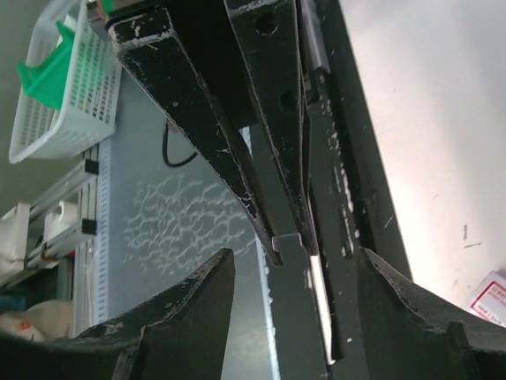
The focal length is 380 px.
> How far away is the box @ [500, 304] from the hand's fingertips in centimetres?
19.9
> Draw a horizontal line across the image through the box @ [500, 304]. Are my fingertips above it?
yes
